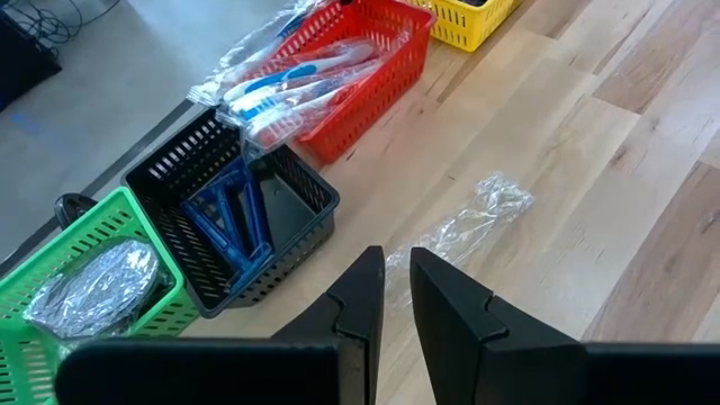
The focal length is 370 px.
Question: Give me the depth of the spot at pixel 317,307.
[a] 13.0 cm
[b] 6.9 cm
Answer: b

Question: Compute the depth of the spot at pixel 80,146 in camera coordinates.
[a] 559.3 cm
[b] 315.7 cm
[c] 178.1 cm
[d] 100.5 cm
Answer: c

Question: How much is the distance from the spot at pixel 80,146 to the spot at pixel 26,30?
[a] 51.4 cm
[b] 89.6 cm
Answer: b

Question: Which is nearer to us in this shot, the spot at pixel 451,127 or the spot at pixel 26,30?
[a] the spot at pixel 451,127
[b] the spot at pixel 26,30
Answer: a

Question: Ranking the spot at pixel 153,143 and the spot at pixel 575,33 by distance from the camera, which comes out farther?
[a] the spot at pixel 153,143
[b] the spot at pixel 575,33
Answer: a

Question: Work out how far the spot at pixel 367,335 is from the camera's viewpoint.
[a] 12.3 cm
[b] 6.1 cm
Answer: b

